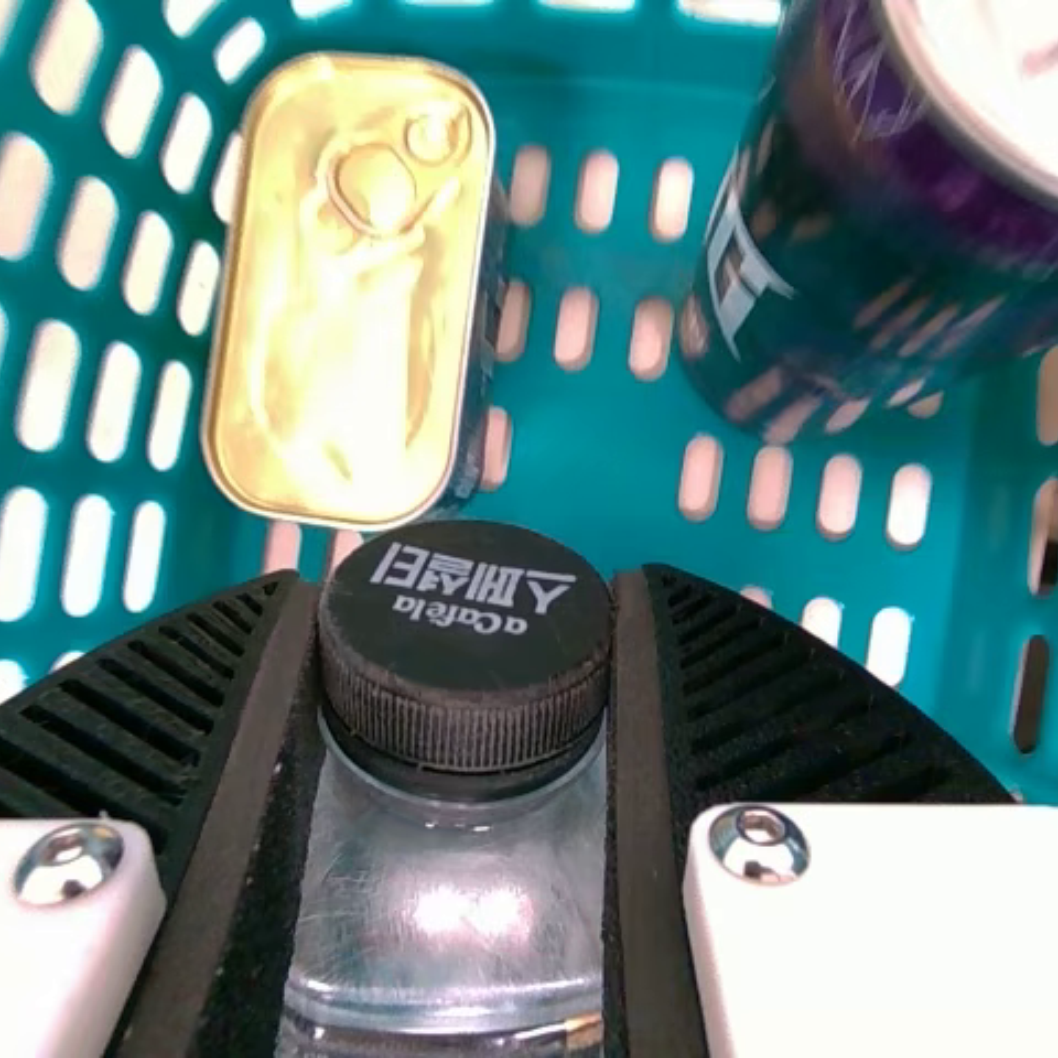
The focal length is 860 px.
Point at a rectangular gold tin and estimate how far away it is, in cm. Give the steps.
Location: (349, 289)
Opposite edges: (332, 525), (387, 57)
Apparent size = √((387 − 332)² + (525 − 57)²) = 471 px
Real size ≈ 10.2 cm
Depth = focal length × real size ÷ apparent size = 860 × 10.2 ÷ 471 = 18.6 cm
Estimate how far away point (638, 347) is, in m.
0.23
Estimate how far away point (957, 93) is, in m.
0.08
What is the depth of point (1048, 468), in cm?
18.8
